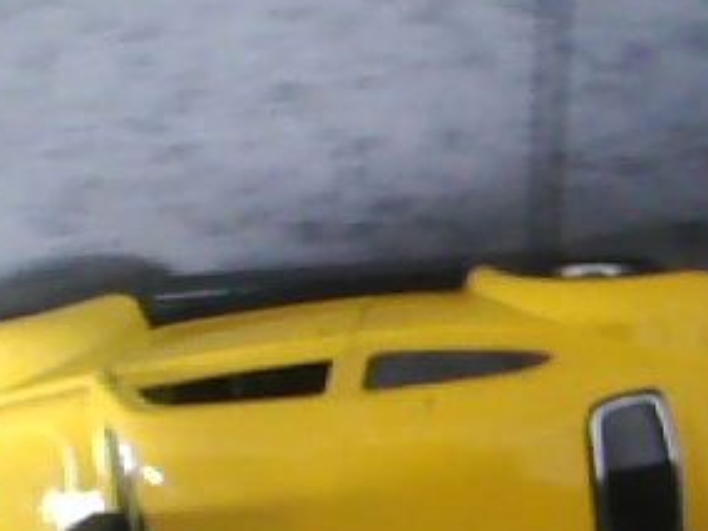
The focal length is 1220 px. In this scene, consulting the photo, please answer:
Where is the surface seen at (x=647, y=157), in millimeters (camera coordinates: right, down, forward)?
(35, -13, 145)

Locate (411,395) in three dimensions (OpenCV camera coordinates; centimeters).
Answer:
(0.5, 1.2, 11.1)

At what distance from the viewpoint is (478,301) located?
0.127 m

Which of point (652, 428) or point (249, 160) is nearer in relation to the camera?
point (652, 428)

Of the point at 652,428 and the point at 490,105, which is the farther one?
the point at 490,105

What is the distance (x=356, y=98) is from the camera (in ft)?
0.486

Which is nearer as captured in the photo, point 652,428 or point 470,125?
point 652,428

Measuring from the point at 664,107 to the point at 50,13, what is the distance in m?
0.074

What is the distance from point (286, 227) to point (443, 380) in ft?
0.142

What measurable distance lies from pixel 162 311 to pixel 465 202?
40 mm

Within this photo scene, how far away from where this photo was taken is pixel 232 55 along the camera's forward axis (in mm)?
149

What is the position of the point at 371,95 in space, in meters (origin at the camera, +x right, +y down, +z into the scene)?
(0.002, -0.021, 0.148)

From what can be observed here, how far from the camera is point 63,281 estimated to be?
155 millimetres

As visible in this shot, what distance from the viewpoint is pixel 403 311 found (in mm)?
125

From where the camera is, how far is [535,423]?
0.360ft

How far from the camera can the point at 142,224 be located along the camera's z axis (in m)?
0.153

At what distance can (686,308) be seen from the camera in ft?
0.389

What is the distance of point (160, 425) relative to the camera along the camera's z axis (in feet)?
0.372

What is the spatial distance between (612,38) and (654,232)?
0.94 inches
